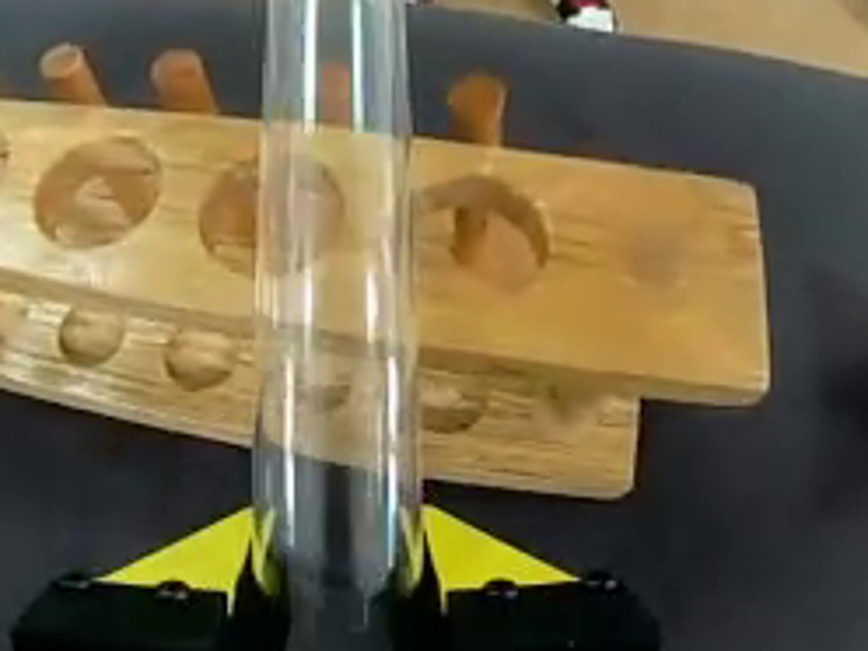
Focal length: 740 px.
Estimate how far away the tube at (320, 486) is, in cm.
9.4
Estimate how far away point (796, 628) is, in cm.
14.2
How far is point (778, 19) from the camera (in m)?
1.255
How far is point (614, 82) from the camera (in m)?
0.228
